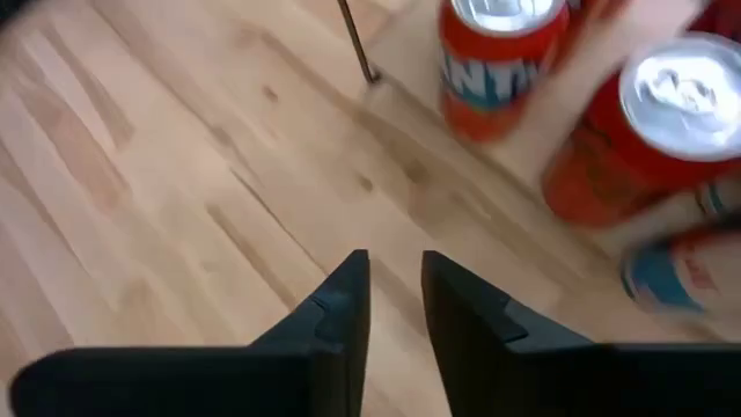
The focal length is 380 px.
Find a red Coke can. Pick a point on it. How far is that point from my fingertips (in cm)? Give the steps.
Where the fingertips would meet: pixel (404, 269), depth ~ 10.9 cm
Red Coke can: pixel (654, 140), depth ~ 14.8 cm
Forward = object depth - fingertip depth = 14.8 - 10.9 = 3.9 cm
Right of the fingertips ~ 10.4 cm
Down from the fingertips ~ -4.4 cm
Distance = sqrt(forward**2 + right**2 + down**2) = sqrt(3.9**2 + 10.4**2 + (-4.4)**2) = 11.9 cm
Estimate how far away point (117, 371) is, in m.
0.033
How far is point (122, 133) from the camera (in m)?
0.410
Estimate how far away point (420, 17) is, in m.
0.325
